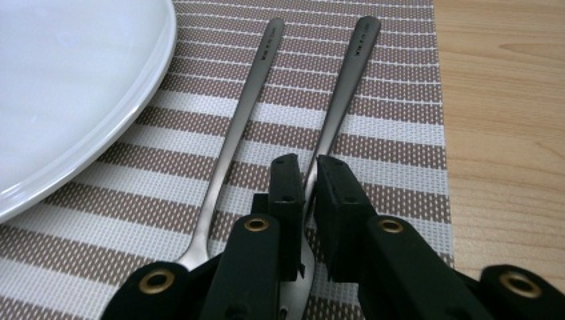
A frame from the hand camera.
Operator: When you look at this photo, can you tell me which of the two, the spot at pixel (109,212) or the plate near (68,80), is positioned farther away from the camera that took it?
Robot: plate near (68,80)
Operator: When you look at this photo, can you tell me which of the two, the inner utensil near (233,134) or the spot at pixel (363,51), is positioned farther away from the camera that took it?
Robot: spot at pixel (363,51)
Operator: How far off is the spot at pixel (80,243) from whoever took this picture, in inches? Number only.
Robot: 4
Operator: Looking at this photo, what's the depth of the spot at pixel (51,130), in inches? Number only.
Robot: 5
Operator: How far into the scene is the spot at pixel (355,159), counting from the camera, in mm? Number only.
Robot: 123
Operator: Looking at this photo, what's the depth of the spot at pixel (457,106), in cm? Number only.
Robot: 13
